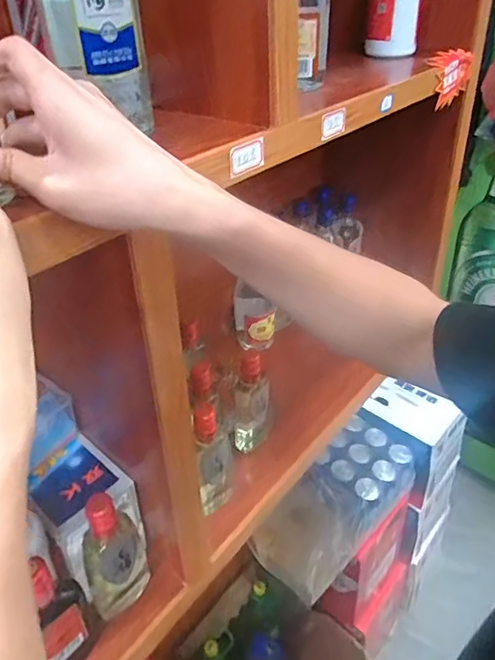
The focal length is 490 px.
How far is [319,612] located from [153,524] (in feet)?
3.111

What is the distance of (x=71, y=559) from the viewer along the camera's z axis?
53.6 centimetres

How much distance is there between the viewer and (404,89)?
1.870 feet

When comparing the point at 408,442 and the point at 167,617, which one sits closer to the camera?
the point at 167,617

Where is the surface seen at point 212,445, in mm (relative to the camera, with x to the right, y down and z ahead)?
(-44, 135, 624)

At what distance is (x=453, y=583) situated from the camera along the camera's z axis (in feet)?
5.149

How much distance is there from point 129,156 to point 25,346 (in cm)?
11.3

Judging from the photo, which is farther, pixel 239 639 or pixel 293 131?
pixel 239 639

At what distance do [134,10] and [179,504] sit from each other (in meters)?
0.467

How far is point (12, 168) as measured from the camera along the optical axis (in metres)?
0.261

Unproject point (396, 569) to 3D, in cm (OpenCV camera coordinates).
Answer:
(40.1, 63.3, 147.1)

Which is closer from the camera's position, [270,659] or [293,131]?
[293,131]

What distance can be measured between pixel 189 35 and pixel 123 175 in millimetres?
255

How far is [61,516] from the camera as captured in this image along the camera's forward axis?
549 millimetres

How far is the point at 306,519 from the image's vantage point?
3.774 feet

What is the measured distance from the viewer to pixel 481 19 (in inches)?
28.31

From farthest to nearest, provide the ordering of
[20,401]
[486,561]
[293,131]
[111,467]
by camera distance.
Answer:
[486,561] > [111,467] > [293,131] > [20,401]

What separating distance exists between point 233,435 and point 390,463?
0.584 meters

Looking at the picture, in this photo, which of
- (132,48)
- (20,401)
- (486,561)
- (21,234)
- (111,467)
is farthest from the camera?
(486,561)

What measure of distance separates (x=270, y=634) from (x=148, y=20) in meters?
1.364

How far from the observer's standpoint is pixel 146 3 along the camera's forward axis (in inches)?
16.77

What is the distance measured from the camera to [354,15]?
1.150 m

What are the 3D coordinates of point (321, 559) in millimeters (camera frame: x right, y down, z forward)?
(147, 454, 1090)
